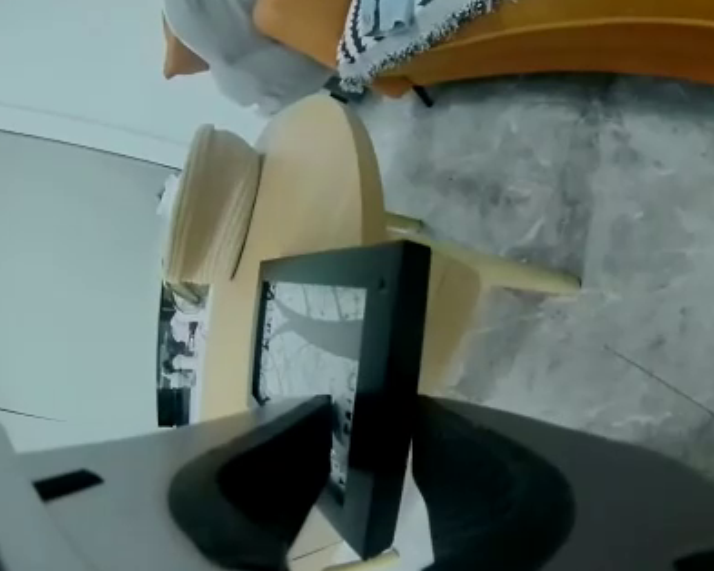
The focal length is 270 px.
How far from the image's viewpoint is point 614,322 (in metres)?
0.309

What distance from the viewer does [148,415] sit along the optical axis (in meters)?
1.505

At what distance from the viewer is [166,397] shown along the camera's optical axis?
1.520 metres

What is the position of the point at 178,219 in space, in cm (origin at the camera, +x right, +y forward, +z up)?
(-18.9, 25.9, 6.7)

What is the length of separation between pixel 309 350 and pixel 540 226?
47.0 cm

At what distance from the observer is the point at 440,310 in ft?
0.574

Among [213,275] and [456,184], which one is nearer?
[213,275]

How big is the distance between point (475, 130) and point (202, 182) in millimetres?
578

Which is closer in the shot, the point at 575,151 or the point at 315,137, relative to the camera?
the point at 315,137

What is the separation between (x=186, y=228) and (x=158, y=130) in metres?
0.952

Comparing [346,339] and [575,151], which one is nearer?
[346,339]

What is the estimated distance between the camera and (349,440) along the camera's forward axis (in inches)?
3.75

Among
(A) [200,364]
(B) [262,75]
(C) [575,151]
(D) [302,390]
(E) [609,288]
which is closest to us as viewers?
(D) [302,390]

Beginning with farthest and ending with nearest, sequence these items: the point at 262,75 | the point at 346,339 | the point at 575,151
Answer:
1. the point at 262,75
2. the point at 575,151
3. the point at 346,339

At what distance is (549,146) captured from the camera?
401 millimetres

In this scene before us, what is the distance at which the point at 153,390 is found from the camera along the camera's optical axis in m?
1.468

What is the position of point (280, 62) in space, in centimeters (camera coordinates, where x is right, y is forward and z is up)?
(-18.3, 51.2, 51.0)

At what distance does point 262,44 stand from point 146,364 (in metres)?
1.707

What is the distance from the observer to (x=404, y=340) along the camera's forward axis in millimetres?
84

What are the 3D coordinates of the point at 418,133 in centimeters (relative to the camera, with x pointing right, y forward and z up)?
(17.4, 70.1, 43.1)

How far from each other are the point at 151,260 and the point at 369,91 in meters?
1.306

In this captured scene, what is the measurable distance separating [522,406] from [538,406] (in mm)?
30

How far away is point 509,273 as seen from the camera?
27.1 cm
